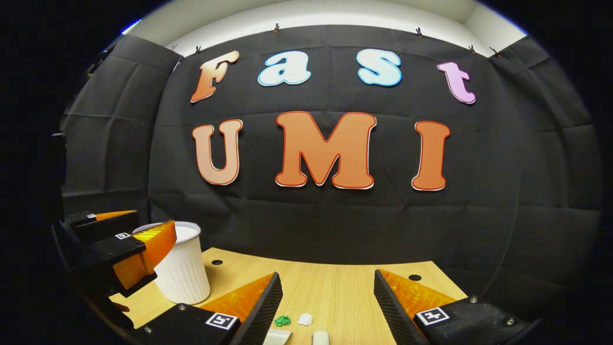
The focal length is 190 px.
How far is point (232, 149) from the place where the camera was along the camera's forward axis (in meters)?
0.680

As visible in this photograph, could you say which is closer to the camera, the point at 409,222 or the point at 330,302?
the point at 330,302

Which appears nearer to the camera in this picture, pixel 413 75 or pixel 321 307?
pixel 321 307

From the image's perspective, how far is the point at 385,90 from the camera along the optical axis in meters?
0.567

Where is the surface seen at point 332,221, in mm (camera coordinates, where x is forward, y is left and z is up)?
(638, -89, -193)

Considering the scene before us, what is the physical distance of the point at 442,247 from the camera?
0.555m

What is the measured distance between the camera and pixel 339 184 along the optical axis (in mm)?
614

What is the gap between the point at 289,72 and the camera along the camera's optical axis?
24.75 inches

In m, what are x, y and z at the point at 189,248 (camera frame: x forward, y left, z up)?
(0.382, 0.309, -0.212)

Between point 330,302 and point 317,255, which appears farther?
point 317,255

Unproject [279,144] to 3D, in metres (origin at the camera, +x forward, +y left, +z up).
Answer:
(0.654, 0.097, 0.112)

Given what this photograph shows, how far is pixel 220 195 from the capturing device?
0.724 metres

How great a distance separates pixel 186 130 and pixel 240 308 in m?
0.898

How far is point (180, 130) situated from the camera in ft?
2.420

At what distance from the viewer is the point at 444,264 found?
0.554m

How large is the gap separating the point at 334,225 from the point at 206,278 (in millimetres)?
486

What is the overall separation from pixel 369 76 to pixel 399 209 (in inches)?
21.86

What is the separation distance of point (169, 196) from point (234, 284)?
0.571 meters

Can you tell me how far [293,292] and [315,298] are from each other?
72 mm

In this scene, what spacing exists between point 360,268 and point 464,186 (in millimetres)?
539

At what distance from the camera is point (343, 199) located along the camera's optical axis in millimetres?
623
